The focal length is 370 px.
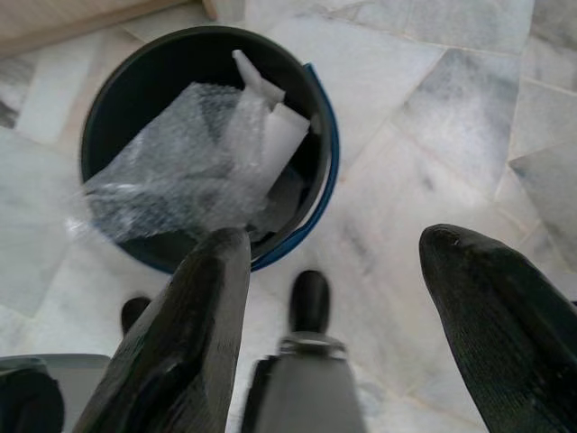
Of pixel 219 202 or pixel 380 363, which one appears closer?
pixel 219 202

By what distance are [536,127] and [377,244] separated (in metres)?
0.35

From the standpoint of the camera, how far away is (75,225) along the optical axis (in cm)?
36.9

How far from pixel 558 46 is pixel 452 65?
18.4 centimetres

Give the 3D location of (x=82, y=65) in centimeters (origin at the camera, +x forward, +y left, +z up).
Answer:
(71.7, 41.0, 29.2)

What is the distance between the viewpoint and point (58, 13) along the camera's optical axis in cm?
61.4

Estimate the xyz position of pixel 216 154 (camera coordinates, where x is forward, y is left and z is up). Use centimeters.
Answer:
(44.2, 8.8, 7.1)

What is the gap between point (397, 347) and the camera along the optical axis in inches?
24.09

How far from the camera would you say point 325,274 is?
0.63 metres

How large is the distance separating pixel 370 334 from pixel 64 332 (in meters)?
0.54

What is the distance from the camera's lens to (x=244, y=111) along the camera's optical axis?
434mm

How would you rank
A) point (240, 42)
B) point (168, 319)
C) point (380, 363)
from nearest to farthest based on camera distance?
1. point (168, 319)
2. point (240, 42)
3. point (380, 363)

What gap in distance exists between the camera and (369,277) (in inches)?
24.55

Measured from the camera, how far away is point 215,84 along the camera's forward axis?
1.438 ft

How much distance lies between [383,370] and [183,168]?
0.45 metres

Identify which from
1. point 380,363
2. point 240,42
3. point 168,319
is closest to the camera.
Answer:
point 168,319

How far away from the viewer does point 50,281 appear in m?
0.66

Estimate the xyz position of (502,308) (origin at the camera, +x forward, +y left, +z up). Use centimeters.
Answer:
(6.4, -3.7, -1.7)

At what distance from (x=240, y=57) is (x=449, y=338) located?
385mm

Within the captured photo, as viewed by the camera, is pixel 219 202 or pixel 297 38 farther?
pixel 297 38

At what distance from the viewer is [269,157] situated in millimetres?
452

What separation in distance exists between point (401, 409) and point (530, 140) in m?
0.51

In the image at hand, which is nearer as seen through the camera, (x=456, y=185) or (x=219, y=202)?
(x=219, y=202)
